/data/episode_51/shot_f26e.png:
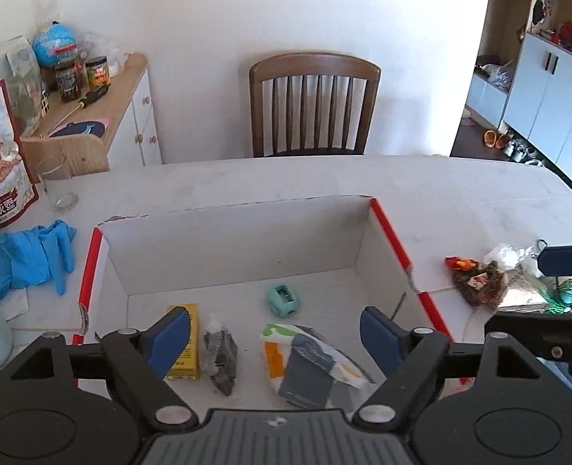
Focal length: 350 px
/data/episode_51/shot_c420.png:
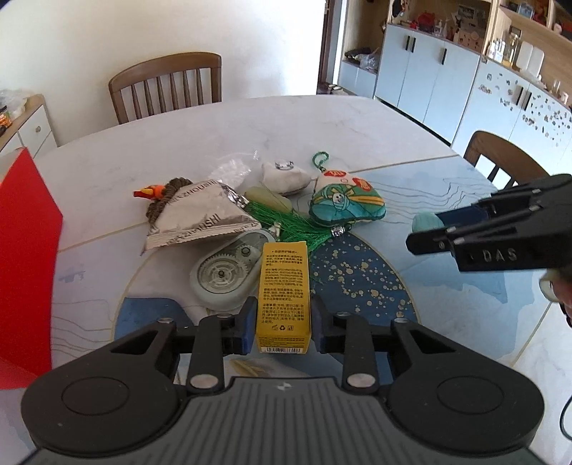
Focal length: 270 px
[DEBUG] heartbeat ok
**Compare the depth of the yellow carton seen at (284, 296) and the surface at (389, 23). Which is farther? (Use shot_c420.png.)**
surface at (389, 23)

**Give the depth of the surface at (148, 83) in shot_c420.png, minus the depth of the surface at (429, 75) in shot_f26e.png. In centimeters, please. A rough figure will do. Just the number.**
-38

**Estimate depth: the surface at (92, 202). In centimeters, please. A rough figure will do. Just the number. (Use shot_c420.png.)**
27

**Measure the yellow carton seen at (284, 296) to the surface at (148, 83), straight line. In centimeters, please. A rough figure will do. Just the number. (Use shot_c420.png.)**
107

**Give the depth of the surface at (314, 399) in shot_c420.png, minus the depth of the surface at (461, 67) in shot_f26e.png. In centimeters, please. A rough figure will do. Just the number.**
-115

